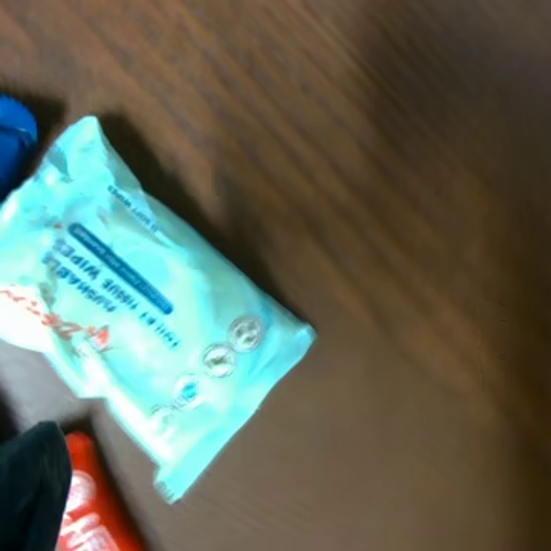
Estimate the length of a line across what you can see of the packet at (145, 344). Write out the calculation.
Real size: about 11.8 cm
Opposite edges: (1, 205), (235, 431)
Apparent size = sqrt((235 - 1)^2 + (431 - 205)^2) = 325 px
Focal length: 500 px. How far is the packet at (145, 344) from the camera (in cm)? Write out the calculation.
Depth = focal length * real size / apparent size = 500 * 11.8 / 325 = 18.2 cm
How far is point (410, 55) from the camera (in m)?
0.23
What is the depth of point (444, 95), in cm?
23.3
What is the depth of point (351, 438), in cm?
23.6
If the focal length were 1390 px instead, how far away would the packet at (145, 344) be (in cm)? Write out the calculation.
Depth = focal length * real size / apparent size = 1390 * 11.8 / 325 = 50.5 cm
